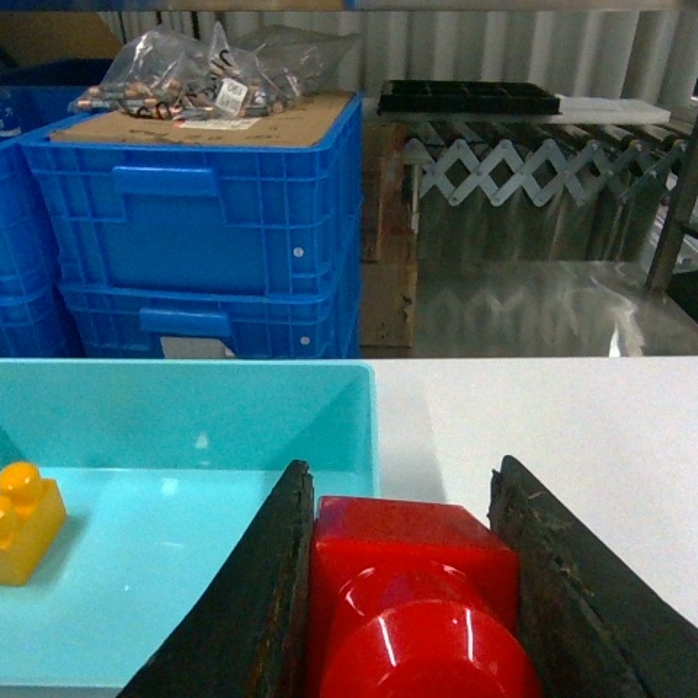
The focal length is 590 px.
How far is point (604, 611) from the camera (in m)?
0.067
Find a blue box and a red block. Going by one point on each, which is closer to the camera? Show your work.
Blue box: pixel (166, 454), depth ≈ 46.5 cm
Red block: pixel (412, 580), depth ≈ 7.9 cm
Compare the depths: 7.9 < 46.5
Answer: red block
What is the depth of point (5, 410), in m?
0.446
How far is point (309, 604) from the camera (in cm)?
8.5
